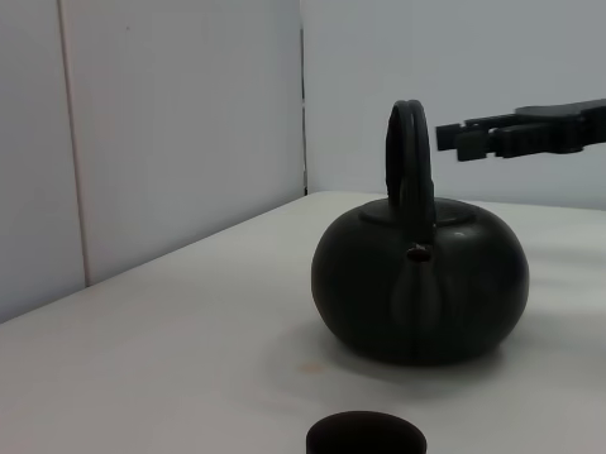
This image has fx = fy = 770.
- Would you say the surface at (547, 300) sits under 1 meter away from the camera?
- Yes
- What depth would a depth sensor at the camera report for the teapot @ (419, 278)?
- 0.431 meters
